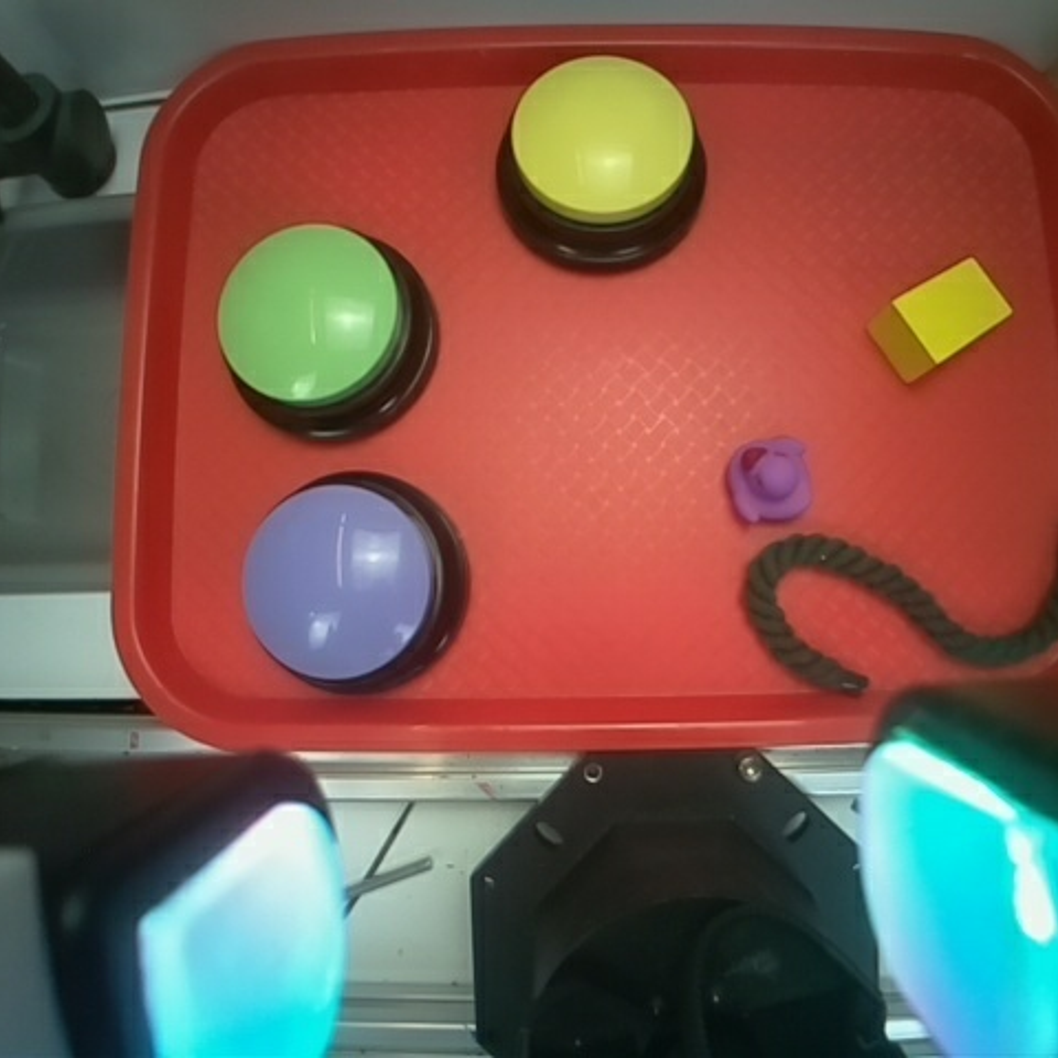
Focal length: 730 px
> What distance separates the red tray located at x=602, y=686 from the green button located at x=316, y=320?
About 17.7 cm
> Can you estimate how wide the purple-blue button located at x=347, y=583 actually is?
About 6.7 cm
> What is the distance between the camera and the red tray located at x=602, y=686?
About 28.7 cm
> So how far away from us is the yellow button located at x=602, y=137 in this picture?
About 27.6 cm
